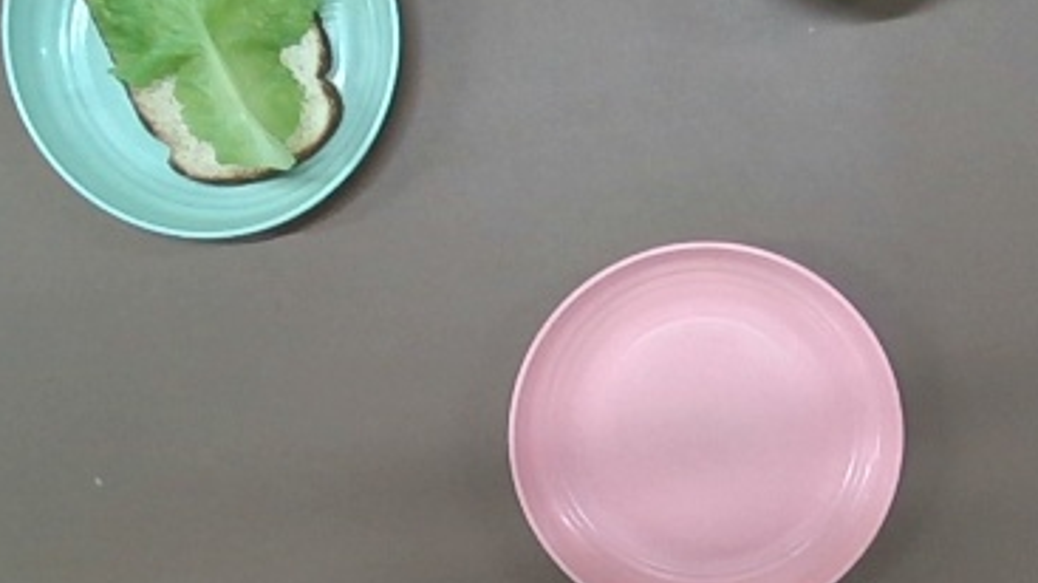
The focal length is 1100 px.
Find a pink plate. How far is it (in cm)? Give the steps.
Location: (702, 400)
Opposite edges: (510, 435), (900, 435)
Apparent size = 900 − 510 = 390 px
Physical size ≈ 19.8 cm
Depth = focal length × physical size ÷ apparent size = 1100 × 19.8 ÷ 390 = 55.8 cm
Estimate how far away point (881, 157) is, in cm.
56.5
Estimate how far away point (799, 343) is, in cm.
56.7
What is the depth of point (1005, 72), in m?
0.559
